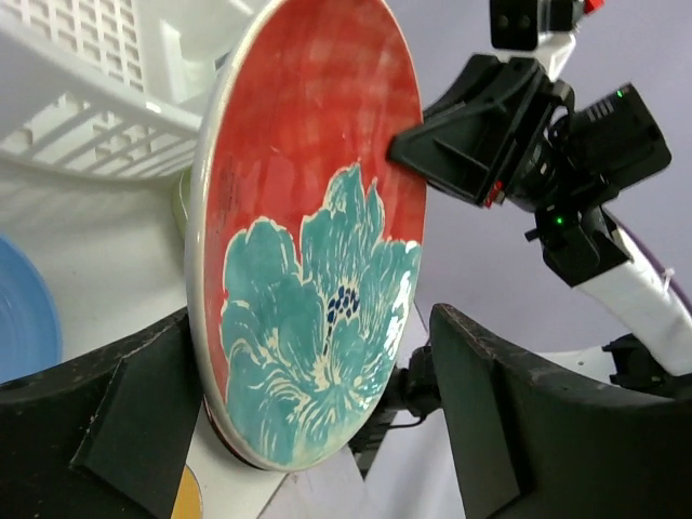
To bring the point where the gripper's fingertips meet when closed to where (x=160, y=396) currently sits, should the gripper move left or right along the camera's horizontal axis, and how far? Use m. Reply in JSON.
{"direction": "left", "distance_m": 0.039}

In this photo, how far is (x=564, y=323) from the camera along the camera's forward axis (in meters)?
0.80

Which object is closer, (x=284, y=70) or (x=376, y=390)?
(x=284, y=70)

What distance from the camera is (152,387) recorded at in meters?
0.10

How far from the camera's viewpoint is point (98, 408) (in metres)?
0.08

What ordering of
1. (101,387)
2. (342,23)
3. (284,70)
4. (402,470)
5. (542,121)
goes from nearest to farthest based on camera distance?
1. (101,387)
2. (284,70)
3. (342,23)
4. (542,121)
5. (402,470)

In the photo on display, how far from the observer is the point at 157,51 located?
449mm

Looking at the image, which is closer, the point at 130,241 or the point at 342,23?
the point at 342,23

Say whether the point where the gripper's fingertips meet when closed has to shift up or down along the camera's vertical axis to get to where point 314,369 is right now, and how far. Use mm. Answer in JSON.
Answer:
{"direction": "down", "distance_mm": 32}

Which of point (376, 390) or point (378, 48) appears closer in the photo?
point (378, 48)

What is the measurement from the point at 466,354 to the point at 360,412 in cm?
13.1

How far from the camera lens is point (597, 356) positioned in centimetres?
52.0

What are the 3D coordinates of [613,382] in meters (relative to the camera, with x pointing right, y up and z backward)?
(0.322, -0.139, -0.491)

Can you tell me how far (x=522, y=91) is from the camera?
27.6 centimetres

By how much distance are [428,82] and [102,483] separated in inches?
30.57

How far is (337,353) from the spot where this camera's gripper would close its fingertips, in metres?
0.07

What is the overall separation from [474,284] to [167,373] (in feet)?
2.63

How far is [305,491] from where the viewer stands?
0.49 metres

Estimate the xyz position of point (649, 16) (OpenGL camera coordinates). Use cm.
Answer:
(44.7, 35.4, -60.4)

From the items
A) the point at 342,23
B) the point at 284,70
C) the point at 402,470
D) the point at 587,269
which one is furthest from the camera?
the point at 402,470

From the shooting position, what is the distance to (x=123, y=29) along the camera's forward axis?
0.44 metres

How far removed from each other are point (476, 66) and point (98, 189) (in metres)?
0.33

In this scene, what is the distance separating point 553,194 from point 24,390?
1.229ft

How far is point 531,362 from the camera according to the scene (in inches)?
3.50

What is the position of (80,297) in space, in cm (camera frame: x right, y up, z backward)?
(-20.7, -2.8, -33.8)

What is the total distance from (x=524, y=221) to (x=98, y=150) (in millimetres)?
683

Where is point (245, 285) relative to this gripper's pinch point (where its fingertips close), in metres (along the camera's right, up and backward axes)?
(-0.027, 0.009, 0.002)
